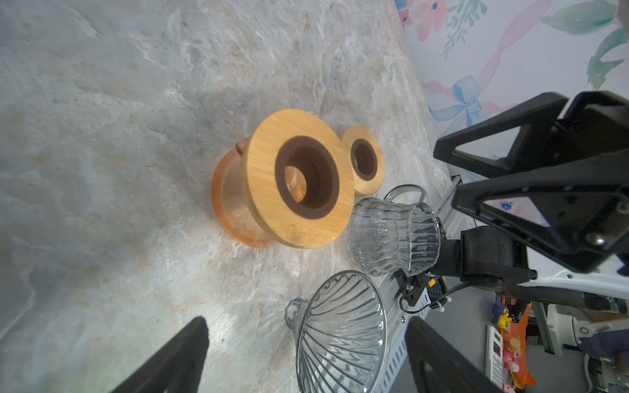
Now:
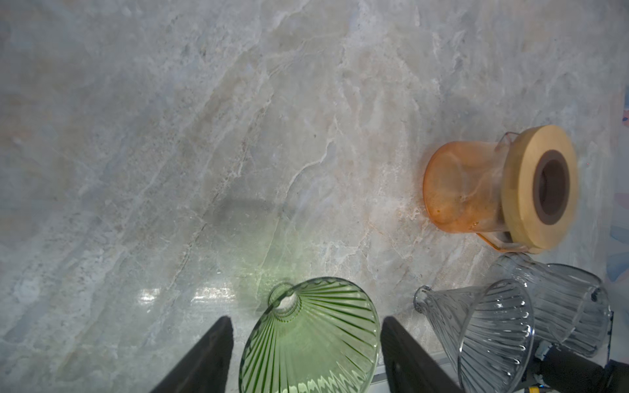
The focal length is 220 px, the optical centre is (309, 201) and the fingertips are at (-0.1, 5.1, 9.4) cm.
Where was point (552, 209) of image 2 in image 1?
[324, 198]
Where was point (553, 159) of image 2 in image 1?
[301, 145]
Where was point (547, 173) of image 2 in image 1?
[312, 160]
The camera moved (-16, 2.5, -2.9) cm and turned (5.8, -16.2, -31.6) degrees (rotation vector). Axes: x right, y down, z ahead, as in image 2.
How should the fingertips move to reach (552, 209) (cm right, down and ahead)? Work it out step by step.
Same point in image 1: (324, 198)
Lens distortion: small
Corrected for the turn = (324, 198) rotated by (-5.8, 16.2, 31.6) degrees = (380, 246)
Shift in x = 380 − 552 = -172 px
Pixels from centre = 380 − 309 = 71 px
Depth = (focal length × move right − pixels from centre × move ahead) ÷ shift = (220 × (-16) − 71 × (-2.9)) ÷ (-172) = (-3520 − (-205.9)) ÷ (-172) = -3314.1 ÷ (-172) = 19.3 cm
Right of the camera = (x − centre x) × depth ÷ focal length = (552 − 309) × 19.3 ÷ 220 = 21.3 cm
Down from the camera = (y − centre y) × depth ÷ focal length = (209 − 201) × 19.3 ÷ 220 = 0.7 cm
From the fingertips = (right, down, depth) − fingertips = (21.3, 0.7, 19.3) − (-0.1, 5.1, 9.4) = (21.4, -4.4, 9.9) cm
Between the fingers? no
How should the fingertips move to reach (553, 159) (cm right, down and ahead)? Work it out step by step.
Same point in image 1: (301, 145)
Lens distortion: small
Corrected for the turn = (301, 145) rotated by (-5.8, 16.2, 31.6) degrees = (387, 187)
Shift in x = 387 − 553 = -166 px
Pixels from centre = 387 − 309 = 78 px
Depth = (focal length × move right − pixels from centre × move ahead) ÷ shift = (220 × (-16) − 78 × (-2.9)) ÷ (-166) = (-3520 − (-226.2)) ÷ (-166) = -3293.8 ÷ (-166) = 19.8 cm
Right of the camera ≈ 22.0 cm
Down from the camera ≈ -3.6 cm
From the fingertips = (right, down, depth) − fingertips = (22.0, -3.6, 19.8) − (-0.1, 5.1, 9.4) = (22.1, -8.7, 10.4) cm
Between the fingers? no
